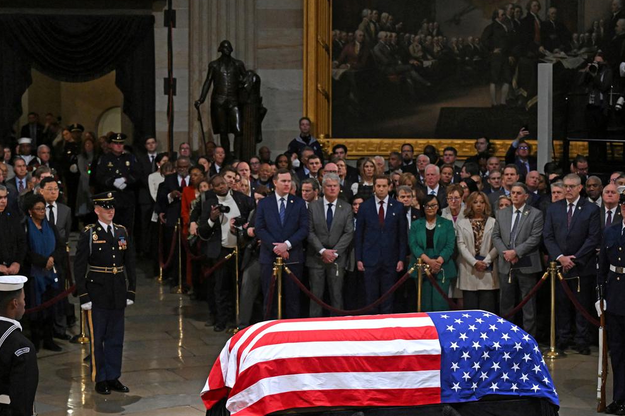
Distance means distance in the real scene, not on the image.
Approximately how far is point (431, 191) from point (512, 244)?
2052 millimetres

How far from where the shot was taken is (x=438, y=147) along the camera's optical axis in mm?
18896

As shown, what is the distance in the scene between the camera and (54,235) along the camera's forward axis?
11.7 m

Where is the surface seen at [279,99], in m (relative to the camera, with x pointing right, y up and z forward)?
(-0.57, 1.85, 19.20)

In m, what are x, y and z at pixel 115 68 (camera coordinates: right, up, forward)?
(-3.29, 2.33, 18.84)

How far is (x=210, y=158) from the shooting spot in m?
16.0

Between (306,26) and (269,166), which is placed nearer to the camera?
(269,166)

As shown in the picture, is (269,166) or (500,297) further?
(269,166)

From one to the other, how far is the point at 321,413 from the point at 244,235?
525 centimetres

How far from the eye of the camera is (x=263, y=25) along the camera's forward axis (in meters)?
19.1

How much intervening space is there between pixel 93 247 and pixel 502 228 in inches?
166

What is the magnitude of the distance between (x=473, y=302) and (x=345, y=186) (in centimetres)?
321

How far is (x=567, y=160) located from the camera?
1659 centimetres

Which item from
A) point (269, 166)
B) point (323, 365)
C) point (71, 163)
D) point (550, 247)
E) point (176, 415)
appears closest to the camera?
point (323, 365)

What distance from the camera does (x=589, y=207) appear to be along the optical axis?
1126 cm

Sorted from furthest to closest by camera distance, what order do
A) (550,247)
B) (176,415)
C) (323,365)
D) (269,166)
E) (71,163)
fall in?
(71,163) → (269,166) → (550,247) → (176,415) → (323,365)

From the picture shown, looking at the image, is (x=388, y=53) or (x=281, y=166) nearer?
(x=281, y=166)

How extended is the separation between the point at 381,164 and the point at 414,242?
200 cm

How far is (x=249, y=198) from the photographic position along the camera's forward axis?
12.7 metres

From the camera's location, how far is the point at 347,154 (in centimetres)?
1887

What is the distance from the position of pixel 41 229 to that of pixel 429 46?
9.37 metres

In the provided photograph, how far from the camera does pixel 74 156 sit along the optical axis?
18132 mm

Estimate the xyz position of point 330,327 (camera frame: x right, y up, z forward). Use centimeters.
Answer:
(12, -80, 747)
